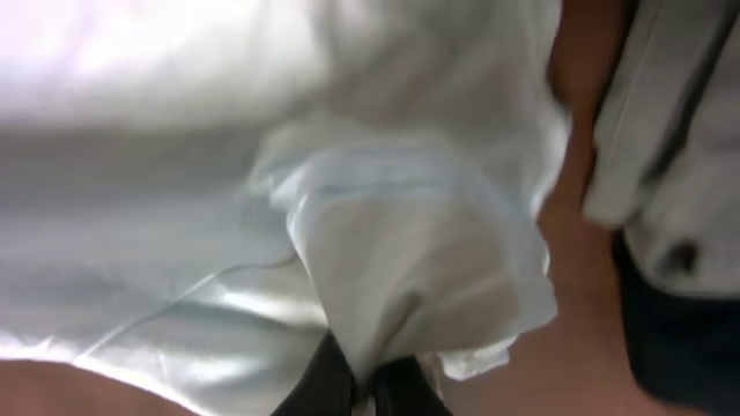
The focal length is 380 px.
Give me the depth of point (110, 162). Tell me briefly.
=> The distance from the camera to point (110, 162) is 20.9 centimetres.
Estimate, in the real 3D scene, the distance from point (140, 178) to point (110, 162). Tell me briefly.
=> Measured in 3D, the distance from point (140, 178) to point (110, 162) is 1.8 centimetres.
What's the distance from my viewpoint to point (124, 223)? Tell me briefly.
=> Seen from the camera, point (124, 223) lies at a depth of 21.5 centimetres.
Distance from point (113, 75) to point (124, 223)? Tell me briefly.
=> Measured in 3D, the distance from point (124, 223) to point (113, 75) is 8.2 centimetres.
